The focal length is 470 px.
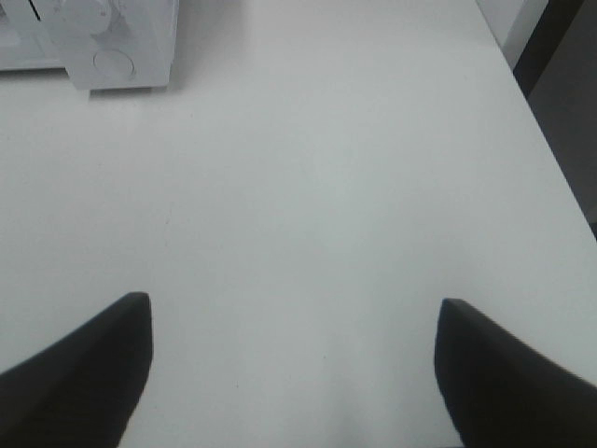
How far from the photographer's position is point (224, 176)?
42.4cm

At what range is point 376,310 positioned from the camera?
1.169ft

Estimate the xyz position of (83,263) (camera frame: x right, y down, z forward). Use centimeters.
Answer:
(-17.2, 4.5, 37.6)

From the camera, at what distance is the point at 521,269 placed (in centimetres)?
37.7

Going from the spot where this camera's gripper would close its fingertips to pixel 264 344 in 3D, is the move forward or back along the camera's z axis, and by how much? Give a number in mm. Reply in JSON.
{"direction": "forward", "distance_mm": 221}

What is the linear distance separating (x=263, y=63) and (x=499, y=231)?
29.5 centimetres

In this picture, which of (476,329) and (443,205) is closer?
(476,329)

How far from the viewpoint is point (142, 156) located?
43.6 centimetres

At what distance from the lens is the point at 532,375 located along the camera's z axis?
8.4 centimetres

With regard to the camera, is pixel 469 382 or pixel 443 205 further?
pixel 443 205

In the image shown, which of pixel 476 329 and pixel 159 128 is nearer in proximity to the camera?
pixel 476 329

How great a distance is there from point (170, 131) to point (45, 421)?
40.9cm

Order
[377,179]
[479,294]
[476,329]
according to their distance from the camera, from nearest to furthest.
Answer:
[476,329] → [479,294] → [377,179]

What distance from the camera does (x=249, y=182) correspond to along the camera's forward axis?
16.59 inches

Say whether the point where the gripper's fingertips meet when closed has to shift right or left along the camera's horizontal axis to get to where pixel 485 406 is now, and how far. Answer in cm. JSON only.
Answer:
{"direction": "right", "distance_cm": 3.8}

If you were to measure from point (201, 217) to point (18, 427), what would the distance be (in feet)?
1.125

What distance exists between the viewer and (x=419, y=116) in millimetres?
468

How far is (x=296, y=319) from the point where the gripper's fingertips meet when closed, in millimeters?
237

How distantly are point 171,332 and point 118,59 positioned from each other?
0.843 ft

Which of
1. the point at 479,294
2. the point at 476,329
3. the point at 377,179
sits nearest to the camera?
the point at 476,329

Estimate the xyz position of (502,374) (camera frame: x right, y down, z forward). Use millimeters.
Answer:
(39, 32, 91)

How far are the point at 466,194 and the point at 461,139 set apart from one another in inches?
2.55

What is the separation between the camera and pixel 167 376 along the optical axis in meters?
0.329

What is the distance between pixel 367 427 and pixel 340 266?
0.118 m

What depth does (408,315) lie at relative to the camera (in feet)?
1.164

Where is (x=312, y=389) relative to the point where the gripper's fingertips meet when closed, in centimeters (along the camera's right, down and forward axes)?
(0.9, 9.5, 20.4)

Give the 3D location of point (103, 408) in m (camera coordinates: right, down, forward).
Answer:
(-0.038, 0.039, 0.091)
